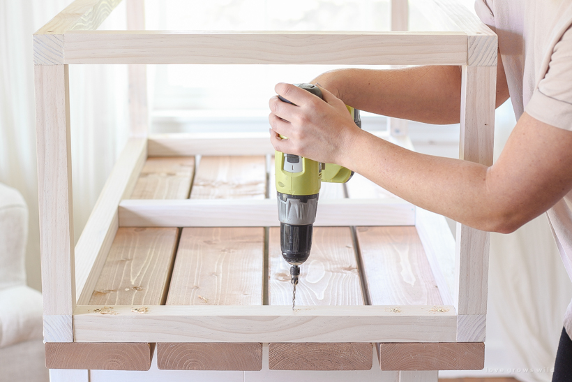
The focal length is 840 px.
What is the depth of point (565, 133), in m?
0.887
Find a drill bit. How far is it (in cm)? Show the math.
Pixel: (294, 282)
Edges: (293, 311), (295, 265)
Size in pixels = sqrt((295 - 293)**2 + (311 - 265)**2) = 46 px
Physical size ~ 6.0 cm
Depth = focal length * physical size / size in pixels = 840 * 6.0 / 46 = 109.6 cm
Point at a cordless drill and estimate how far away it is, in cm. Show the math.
Pixel: (301, 197)
Edges: (293, 308), (320, 90)
Size in pixels = sqrt((320 - 293)**2 + (308 - 90)**2) = 220 px
Physical size ~ 28.6 cm
Depth = focal length * physical size / size in pixels = 840 * 28.6 / 220 = 109.2 cm
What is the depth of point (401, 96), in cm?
123.3
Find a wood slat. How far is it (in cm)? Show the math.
Pixel: (220, 265)
Edges: (205, 368), (234, 156)
Size in pixels = sqrt((234 - 205)**2 + (368 - 156)**2) = 214 px
Physical size ~ 32.4 cm
Depth = focal length * physical size / size in pixels = 840 * 32.4 / 214 = 127.2 cm
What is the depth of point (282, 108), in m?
1.007
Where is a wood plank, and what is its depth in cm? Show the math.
Pixel: (267, 47)
Edges: (63, 47), (465, 47)
Size in pixels = 465 - 63 = 402 px
Physical size ~ 48.3 cm
Depth = focal length * physical size / size in pixels = 840 * 48.3 / 402 = 100.9 cm
